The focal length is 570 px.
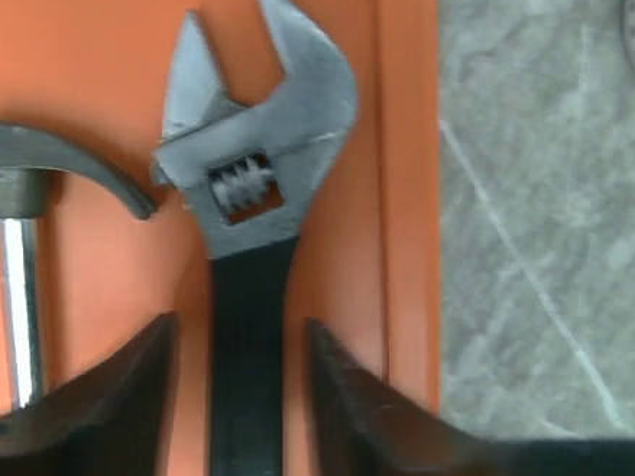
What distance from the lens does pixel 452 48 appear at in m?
0.29

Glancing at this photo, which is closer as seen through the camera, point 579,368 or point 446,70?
point 446,70

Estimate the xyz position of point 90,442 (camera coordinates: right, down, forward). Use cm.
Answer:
(-3.0, 2.7, 7.2)

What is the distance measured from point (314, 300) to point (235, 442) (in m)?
0.04

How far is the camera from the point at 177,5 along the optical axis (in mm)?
134

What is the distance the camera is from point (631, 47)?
289 mm

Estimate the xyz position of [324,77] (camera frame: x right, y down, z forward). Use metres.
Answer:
(0.001, -0.038, 0.135)

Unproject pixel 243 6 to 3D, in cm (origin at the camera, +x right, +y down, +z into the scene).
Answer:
(-1.8, -5.5, 13.7)

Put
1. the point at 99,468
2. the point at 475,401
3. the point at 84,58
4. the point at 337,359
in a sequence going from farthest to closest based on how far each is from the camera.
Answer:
the point at 475,401 → the point at 84,58 → the point at 337,359 → the point at 99,468

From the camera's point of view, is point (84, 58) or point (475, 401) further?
point (475, 401)

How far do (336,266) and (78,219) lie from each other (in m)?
0.07

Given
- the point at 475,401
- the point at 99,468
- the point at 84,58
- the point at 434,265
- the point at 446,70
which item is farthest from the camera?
the point at 475,401

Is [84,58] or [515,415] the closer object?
[84,58]

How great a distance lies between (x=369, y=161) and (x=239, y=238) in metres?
0.04

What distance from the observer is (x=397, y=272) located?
153 millimetres

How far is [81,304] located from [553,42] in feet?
0.85

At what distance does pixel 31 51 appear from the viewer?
0.13m

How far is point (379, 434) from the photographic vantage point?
75 millimetres

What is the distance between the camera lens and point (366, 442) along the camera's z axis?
0.233 ft

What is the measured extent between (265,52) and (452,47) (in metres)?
0.18

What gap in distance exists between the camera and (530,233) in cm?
31.3

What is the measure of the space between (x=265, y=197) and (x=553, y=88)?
21.6 centimetres

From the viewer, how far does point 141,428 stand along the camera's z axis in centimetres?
10.1
